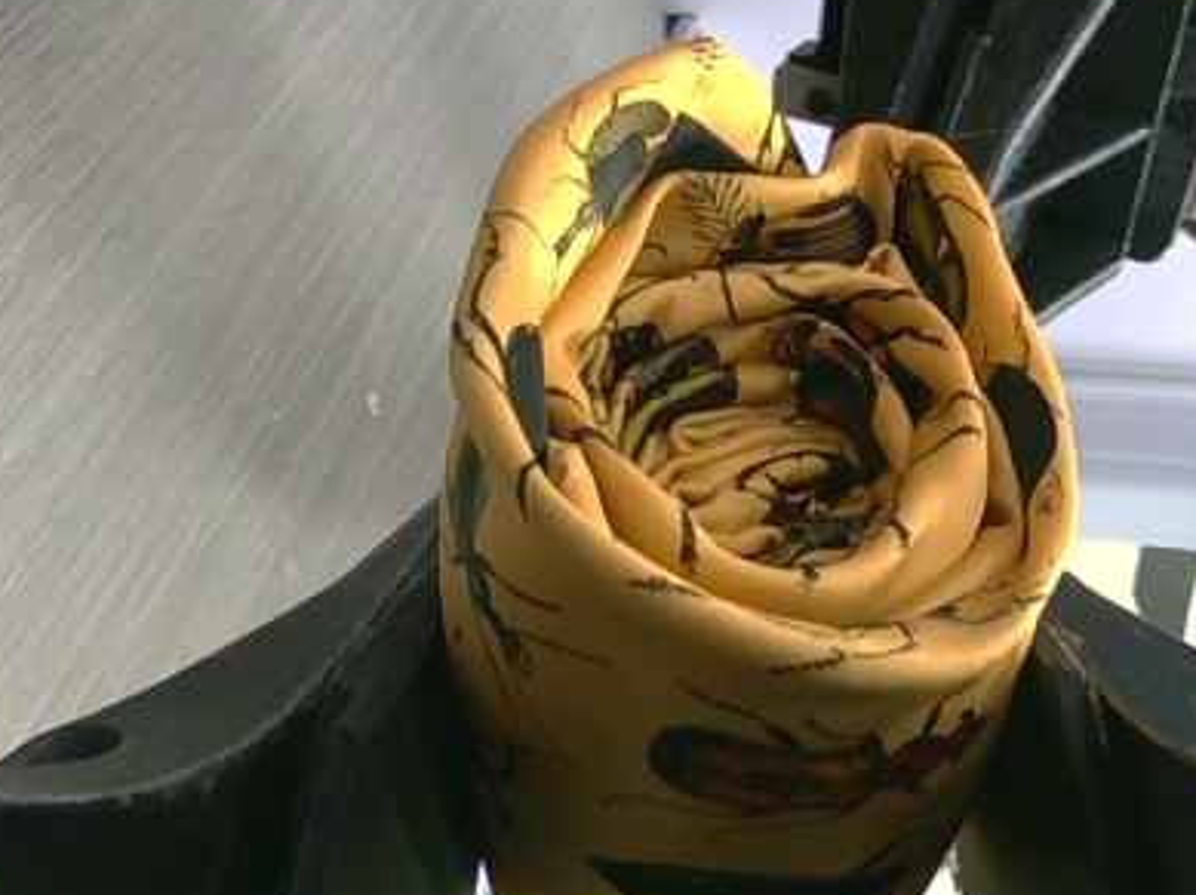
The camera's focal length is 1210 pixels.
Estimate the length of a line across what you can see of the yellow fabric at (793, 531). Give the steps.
Actual size ≈ 4.9 cm
Opposite edges: (444, 517), (1067, 542)
Size in pixels = sqrt((1067 - 444)^2 + (542 - 517)^2) = 624 px
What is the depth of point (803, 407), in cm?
12.0
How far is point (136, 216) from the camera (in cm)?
28.6
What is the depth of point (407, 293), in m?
0.417
